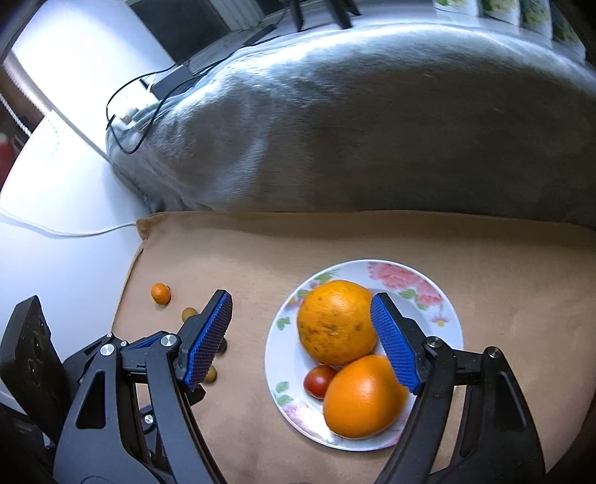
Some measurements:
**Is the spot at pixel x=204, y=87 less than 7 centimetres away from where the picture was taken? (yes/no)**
no

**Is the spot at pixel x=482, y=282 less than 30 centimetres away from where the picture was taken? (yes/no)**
yes

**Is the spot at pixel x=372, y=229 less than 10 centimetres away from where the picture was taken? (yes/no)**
no

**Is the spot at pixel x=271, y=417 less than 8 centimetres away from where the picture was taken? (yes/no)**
no

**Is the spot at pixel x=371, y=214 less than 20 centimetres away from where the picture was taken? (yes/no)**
no

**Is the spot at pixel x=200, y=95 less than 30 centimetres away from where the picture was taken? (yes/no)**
yes

